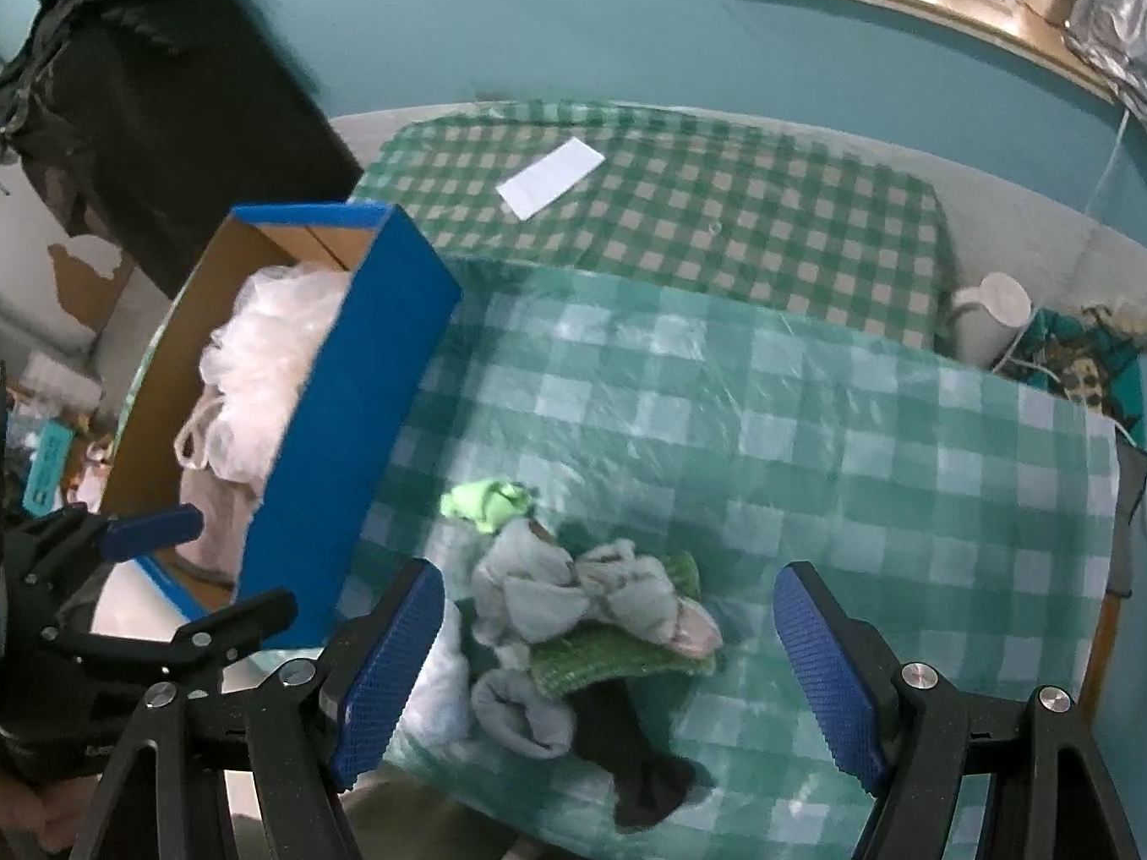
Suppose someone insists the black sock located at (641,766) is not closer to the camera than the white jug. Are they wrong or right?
wrong
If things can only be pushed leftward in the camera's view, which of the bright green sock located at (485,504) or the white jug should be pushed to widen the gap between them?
the bright green sock
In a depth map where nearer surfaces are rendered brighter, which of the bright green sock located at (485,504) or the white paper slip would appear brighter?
the bright green sock
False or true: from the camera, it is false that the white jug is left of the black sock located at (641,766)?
true
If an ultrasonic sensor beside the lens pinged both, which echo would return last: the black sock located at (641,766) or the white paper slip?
the white paper slip
